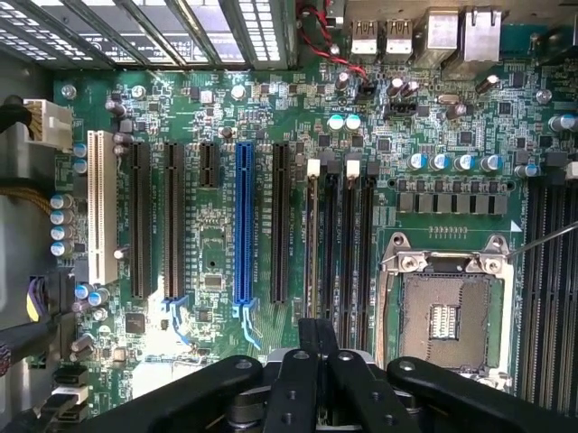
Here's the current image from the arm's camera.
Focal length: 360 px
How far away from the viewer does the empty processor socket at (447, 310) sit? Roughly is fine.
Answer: Around 20 centimeters
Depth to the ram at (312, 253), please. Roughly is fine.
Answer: Around 21 centimeters
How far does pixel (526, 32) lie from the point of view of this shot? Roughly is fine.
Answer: Around 19 centimeters
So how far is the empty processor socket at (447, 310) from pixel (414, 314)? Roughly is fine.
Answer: Around 2 centimeters
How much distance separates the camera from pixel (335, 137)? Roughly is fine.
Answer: Around 20 centimeters
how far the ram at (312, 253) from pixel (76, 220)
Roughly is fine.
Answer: Around 14 centimeters
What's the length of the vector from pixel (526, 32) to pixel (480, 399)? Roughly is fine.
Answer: Around 19 centimeters
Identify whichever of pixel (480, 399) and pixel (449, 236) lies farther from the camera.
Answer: Pixel (449, 236)
